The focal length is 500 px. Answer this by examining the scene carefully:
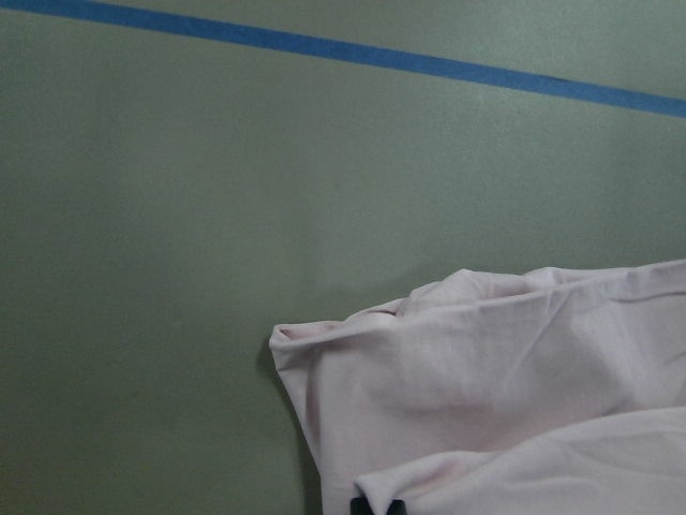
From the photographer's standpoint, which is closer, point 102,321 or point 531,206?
point 102,321

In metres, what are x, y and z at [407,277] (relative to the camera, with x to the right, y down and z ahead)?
(0.029, 0.008, 0.222)

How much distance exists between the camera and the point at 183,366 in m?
0.21

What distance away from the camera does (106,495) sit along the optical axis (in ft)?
0.64

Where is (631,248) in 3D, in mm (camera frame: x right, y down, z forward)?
(137, -6, 237)

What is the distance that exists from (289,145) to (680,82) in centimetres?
20.4

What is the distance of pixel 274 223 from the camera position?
8.69 inches

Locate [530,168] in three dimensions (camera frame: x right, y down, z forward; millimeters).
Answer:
(89, -44, 239)

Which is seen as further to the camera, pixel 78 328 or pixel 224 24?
pixel 224 24

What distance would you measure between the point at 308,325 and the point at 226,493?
74 mm

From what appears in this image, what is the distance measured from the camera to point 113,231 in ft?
0.70

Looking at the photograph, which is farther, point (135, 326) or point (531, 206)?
point (531, 206)

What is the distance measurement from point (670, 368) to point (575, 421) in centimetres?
5.4

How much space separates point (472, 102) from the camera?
241mm

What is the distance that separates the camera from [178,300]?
0.21 metres

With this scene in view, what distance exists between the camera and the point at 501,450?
0.693ft

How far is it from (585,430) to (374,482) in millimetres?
98

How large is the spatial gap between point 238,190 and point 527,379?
0.15 m

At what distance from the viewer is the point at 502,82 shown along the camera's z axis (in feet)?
0.80

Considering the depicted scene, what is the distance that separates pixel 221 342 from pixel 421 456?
0.319ft

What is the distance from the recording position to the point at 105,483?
7.76 inches
